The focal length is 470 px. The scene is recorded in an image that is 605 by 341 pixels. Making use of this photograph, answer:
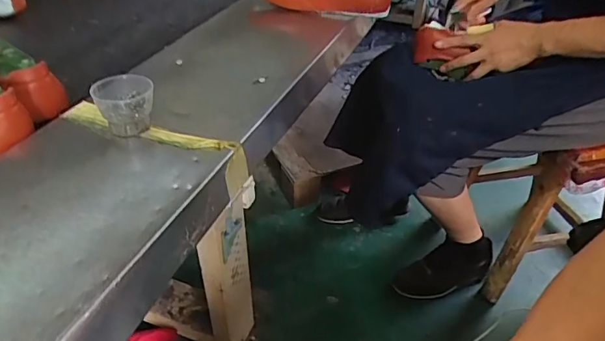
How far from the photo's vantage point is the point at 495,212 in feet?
4.744

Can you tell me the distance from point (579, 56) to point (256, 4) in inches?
23.45

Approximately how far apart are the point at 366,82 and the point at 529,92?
1.068ft

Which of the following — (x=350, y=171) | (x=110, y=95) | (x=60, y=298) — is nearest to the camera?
(x=60, y=298)

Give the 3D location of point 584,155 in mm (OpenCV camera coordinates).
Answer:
(565, -29, 949)

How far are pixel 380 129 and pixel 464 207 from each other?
0.866 ft

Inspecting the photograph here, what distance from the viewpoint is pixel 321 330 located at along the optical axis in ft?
3.729

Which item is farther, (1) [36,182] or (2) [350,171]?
(2) [350,171]

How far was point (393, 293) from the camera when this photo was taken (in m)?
1.211

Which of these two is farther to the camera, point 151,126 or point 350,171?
point 350,171

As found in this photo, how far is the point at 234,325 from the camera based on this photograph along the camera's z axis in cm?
98.6

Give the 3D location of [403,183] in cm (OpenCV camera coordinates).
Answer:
(20.9, 2.6, 97.6)

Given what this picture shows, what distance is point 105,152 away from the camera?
1.675 ft

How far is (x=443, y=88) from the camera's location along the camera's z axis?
974 mm

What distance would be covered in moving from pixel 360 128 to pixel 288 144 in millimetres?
437

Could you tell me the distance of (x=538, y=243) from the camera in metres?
1.136

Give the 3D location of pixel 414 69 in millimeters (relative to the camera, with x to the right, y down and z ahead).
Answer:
(242, -218, 1027)

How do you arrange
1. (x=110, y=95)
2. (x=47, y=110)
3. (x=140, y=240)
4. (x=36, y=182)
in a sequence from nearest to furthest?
(x=140, y=240), (x=36, y=182), (x=110, y=95), (x=47, y=110)

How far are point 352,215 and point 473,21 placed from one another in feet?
2.258

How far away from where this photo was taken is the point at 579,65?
86.5 centimetres

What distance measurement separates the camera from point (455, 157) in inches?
37.28

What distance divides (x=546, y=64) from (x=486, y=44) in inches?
4.62

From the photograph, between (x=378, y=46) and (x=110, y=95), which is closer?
(x=110, y=95)
